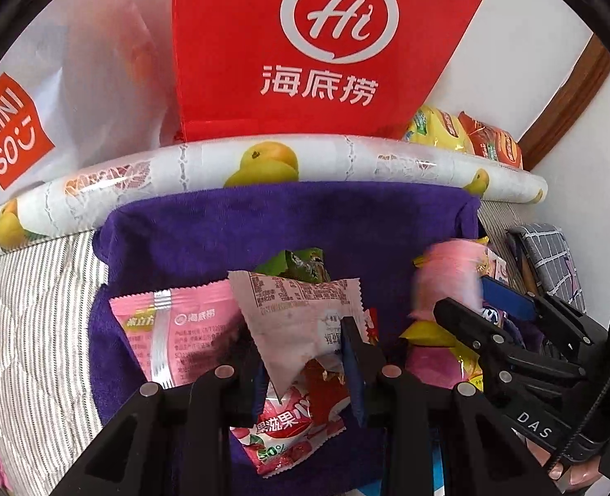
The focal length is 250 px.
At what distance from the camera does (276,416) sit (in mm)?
119

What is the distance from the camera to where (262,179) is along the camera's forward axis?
0.569 feet

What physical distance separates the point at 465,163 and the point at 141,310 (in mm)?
312

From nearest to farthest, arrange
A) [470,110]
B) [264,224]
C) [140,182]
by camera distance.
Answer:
1. [140,182]
2. [264,224]
3. [470,110]

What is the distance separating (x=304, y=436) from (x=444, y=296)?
124 millimetres

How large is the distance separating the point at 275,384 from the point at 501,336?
0.114m

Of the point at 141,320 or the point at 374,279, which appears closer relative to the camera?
the point at 141,320

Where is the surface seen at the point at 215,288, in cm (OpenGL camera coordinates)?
(-4.1, -1.8, -10.8)

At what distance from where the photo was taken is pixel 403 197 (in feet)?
0.722

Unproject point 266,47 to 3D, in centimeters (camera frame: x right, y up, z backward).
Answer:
(-2.7, 14.2, -13.6)

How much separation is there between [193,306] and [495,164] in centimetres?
36.6

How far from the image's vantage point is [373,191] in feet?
0.680

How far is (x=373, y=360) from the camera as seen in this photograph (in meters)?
0.083

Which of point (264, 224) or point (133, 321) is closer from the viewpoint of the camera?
point (133, 321)

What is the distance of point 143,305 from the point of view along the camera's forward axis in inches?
4.10

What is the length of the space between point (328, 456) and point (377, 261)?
0.512 feet

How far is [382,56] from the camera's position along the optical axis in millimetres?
151

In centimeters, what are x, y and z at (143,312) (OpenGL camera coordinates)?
(-7.8, -3.0, -10.2)

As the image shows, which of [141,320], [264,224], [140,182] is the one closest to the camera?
[141,320]

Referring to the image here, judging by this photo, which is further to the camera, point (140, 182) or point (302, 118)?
point (302, 118)

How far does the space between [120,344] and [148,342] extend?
0.124ft

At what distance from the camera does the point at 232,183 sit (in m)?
0.168

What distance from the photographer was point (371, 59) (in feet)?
0.505
